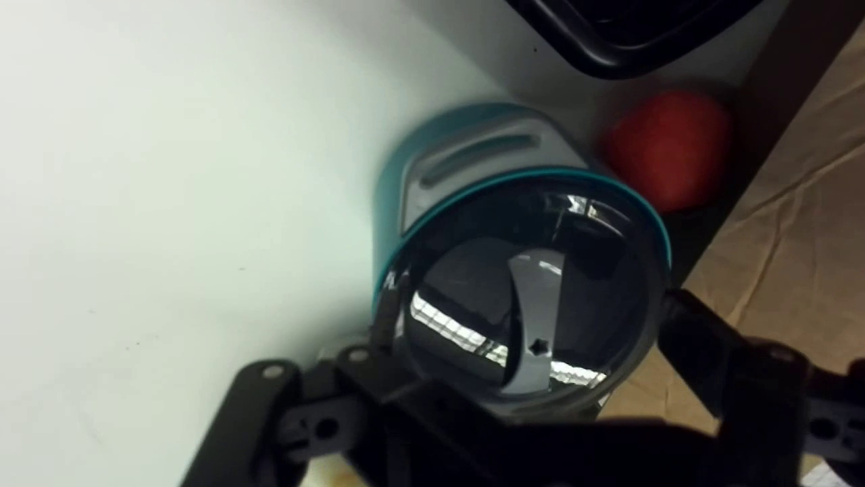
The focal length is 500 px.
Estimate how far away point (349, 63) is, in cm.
20.6
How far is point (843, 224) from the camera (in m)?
0.16
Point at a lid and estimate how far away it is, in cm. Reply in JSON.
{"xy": [530, 271], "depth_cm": 16.9}
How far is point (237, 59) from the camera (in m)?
0.20
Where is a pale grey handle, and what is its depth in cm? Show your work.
Position in the image: (436, 174)
Endpoints: (403, 192), (562, 136)
Apparent size = √((562 - 403)² + (192 - 136)²) = 169 px
Physical size ≈ 5.2 cm
Distance = focal length · physical size / apparent size = 500 · 5.2 / 169 = 15.4 cm
